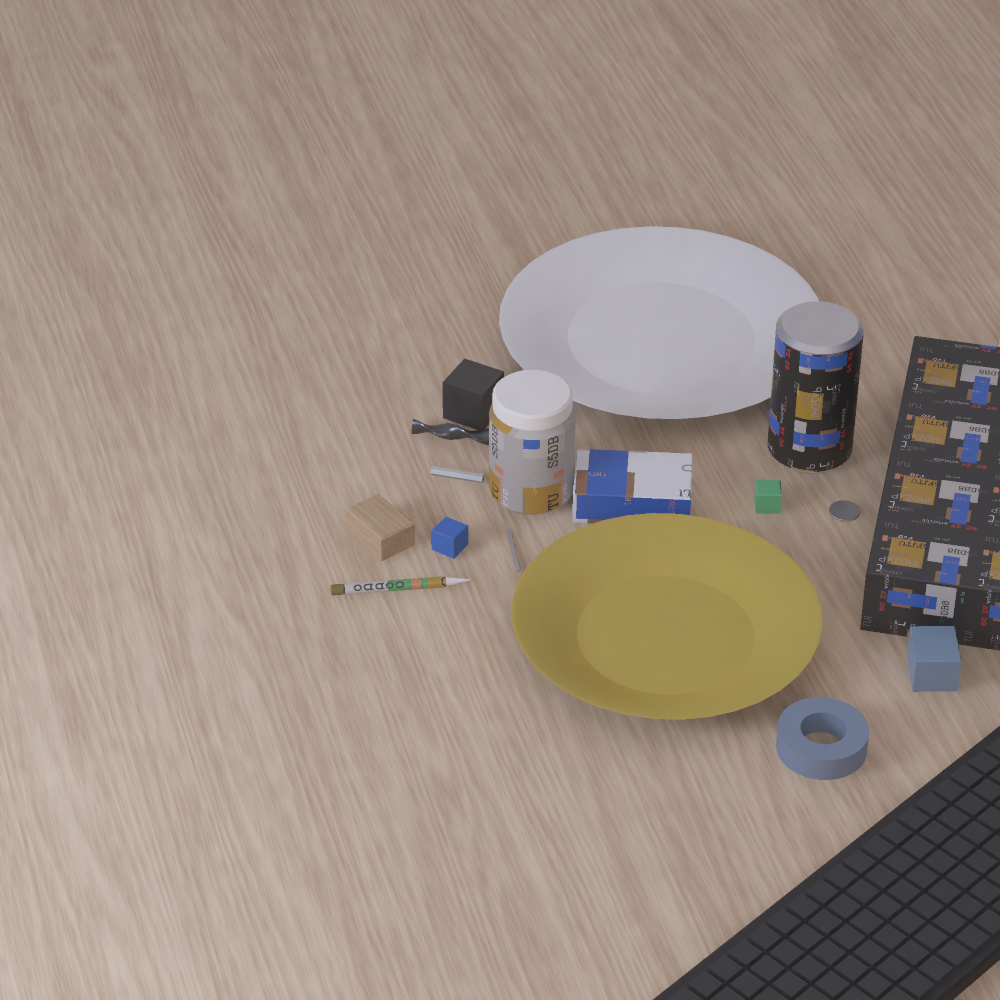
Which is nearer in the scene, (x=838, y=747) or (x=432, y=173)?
(x=838, y=747)

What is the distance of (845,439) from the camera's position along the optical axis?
239.9 cm

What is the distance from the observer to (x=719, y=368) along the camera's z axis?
2509 millimetres

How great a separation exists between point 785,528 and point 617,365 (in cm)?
23.3

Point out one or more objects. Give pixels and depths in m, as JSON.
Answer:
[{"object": "block", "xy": [933, 659], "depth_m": 2.204}, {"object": "plate", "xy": [653, 320], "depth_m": 2.559}]

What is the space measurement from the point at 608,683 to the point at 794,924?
0.875 feet

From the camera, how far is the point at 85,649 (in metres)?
2.253

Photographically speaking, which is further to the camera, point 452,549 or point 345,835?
point 452,549

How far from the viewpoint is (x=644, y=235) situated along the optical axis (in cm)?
262.5

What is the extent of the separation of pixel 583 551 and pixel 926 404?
297mm

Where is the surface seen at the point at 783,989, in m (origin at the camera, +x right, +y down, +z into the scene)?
(0.180, 0.311, 1.983)

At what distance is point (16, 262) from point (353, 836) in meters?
0.738

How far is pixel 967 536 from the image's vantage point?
2.268 meters

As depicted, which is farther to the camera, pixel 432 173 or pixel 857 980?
pixel 432 173

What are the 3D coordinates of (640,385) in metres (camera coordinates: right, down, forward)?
(0.112, -0.091, 2.491)

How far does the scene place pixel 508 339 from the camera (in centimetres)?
250.8

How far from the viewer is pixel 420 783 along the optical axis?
84.59 inches

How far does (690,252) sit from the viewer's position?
261.5 centimetres
